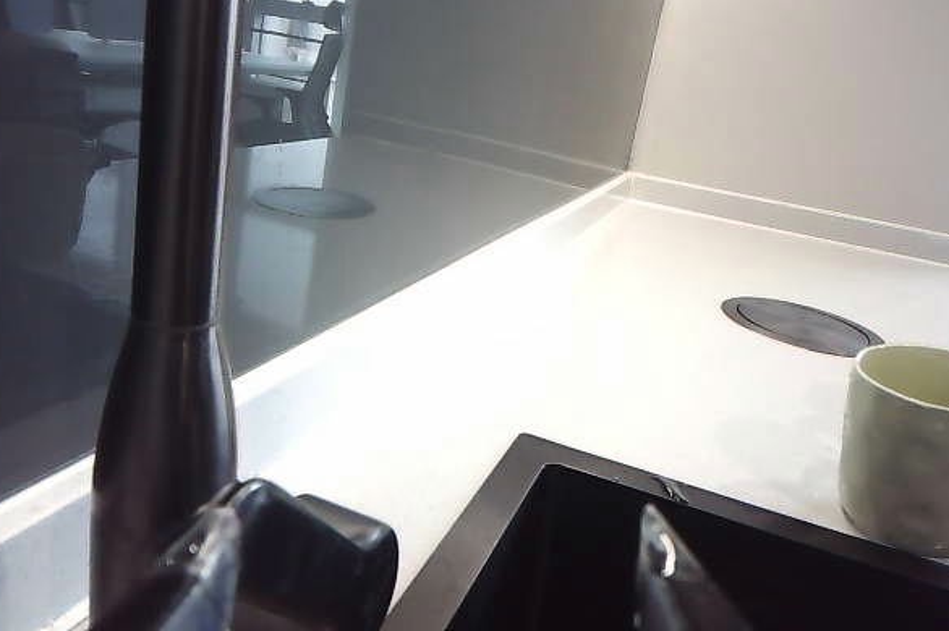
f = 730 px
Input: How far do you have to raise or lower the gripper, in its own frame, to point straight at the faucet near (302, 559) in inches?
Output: down 2.9 in
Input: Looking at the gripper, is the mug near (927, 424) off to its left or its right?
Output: right
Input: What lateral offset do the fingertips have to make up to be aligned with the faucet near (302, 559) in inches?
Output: left 1.6 in
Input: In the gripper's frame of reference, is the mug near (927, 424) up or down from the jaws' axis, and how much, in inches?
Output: down 7.7 in
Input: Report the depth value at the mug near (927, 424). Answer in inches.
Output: 15.6 in
